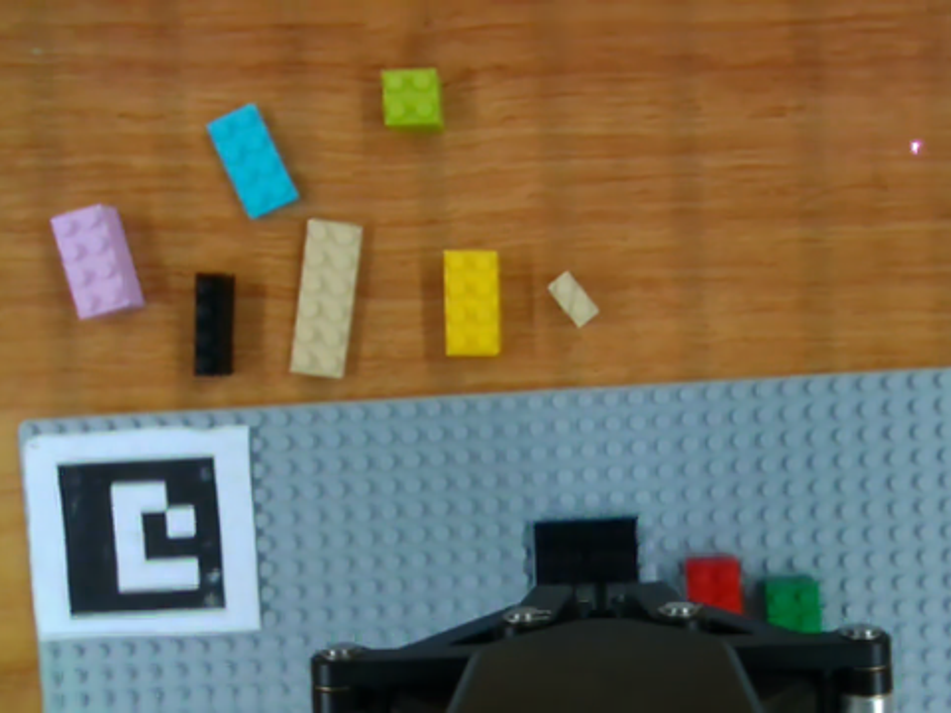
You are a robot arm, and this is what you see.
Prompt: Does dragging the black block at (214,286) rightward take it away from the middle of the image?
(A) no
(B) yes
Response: A

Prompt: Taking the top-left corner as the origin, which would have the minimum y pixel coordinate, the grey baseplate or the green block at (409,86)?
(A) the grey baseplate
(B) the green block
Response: B

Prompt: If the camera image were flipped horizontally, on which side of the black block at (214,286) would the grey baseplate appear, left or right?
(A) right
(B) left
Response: B

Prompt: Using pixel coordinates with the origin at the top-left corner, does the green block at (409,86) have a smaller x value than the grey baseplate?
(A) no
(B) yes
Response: B

